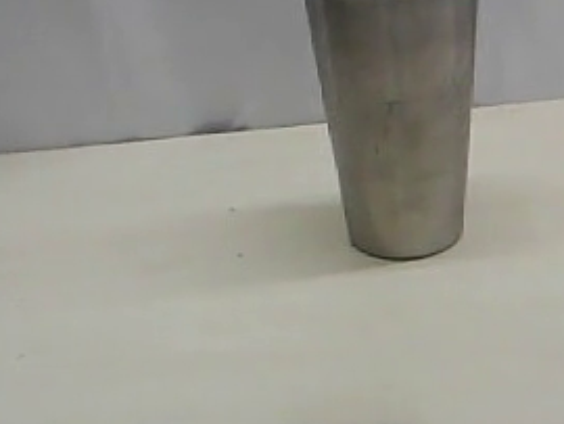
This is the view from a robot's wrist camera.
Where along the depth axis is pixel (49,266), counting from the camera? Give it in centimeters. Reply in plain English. From the viewpoint of this photo, pixel (49,266) is 55.6 cm away.
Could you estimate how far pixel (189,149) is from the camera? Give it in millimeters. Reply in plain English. In this image, the depth of pixel (189,149) is roughly 670 mm.
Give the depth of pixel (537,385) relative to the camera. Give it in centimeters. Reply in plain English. Pixel (537,385) appears at a camera distance of 41.3 cm.
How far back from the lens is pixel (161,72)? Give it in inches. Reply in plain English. The distance from the camera to pixel (161,72) is 26.4 in.
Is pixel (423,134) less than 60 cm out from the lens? yes
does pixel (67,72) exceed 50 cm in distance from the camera yes
